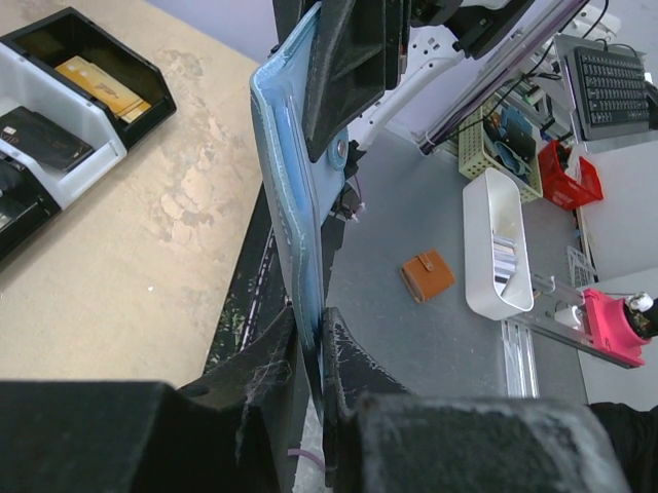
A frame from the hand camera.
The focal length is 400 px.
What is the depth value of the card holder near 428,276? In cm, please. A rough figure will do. 74
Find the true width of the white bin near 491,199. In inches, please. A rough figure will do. 5
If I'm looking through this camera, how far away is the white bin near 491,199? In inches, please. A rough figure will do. 35
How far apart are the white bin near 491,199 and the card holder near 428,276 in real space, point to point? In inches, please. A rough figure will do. 11
